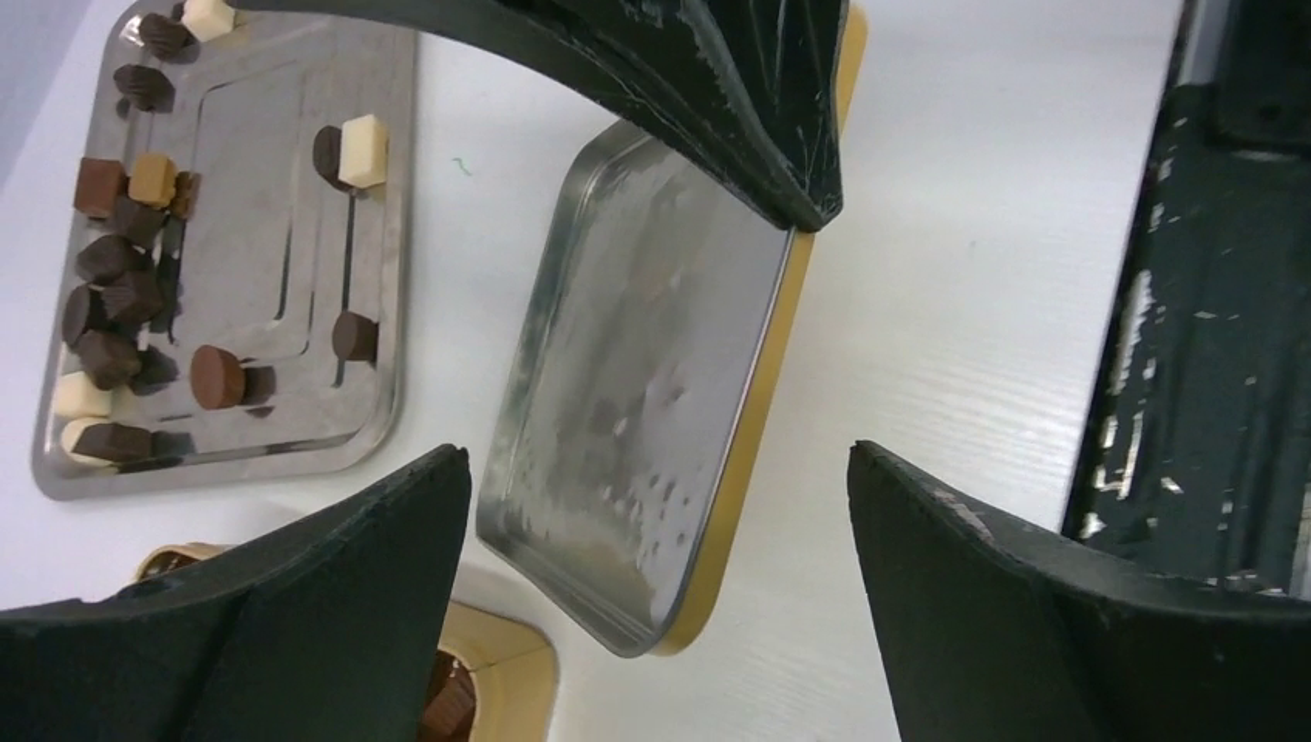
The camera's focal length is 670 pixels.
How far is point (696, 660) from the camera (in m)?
0.261
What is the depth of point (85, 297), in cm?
39.9
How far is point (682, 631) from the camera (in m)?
0.144
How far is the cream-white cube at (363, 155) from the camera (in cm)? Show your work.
Real size ≈ 4.0 cm
Endpoints: (361, 188), (366, 115)
Size in pixels = √((366 − 361)² + (188 − 115)²) = 73 px
Depth = focal length × real size ÷ size in pixels = 670 × 4.0 ÷ 73 = 36.7 cm
